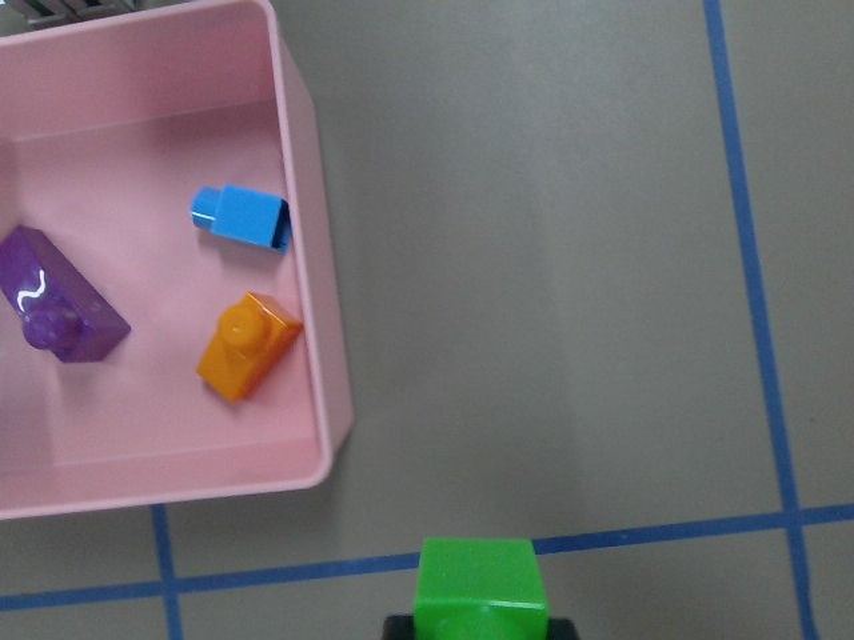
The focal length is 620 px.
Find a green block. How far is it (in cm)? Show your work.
Location: (482, 592)
Edges: (418, 589), (543, 589)
Apparent span = 543 - 418 = 125 px
Physical span ≈ 3.1 cm
Distance = focal length * physical span / apparent span = 620 * 3.1 / 125 = 15.4 cm
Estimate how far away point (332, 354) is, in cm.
34.5
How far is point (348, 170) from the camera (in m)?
0.400
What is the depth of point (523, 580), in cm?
15.4
